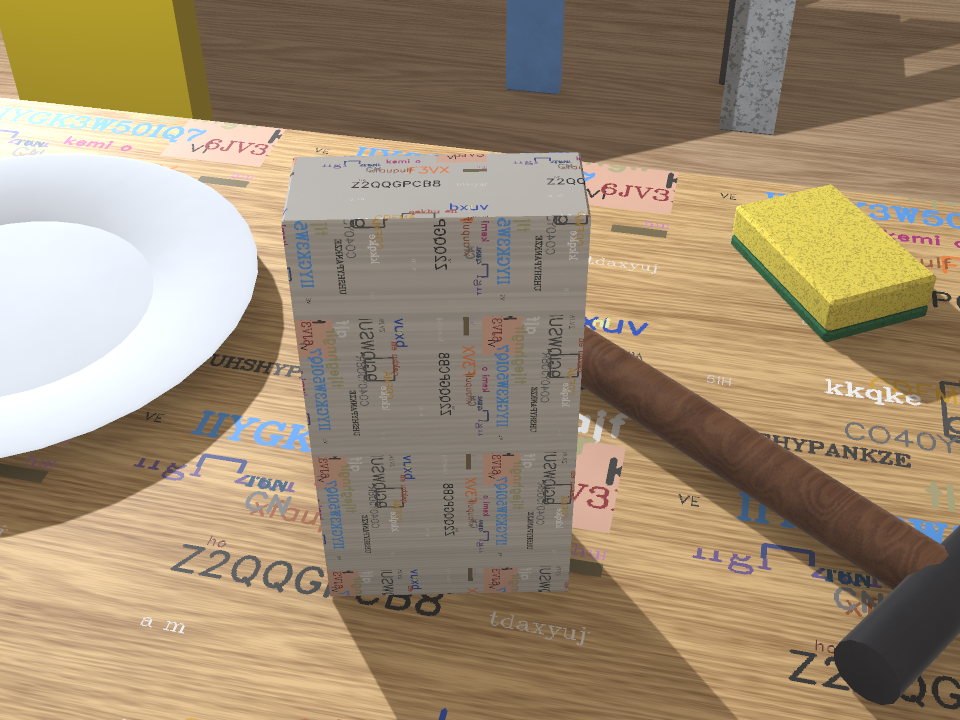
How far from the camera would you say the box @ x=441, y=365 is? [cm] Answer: Its depth is about 40.1 centimeters.
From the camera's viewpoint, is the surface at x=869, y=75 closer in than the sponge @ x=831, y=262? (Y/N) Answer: N.
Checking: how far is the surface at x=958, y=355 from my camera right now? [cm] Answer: 58.5 centimeters.
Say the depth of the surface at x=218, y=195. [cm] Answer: About 66.9 centimeters from the camera.
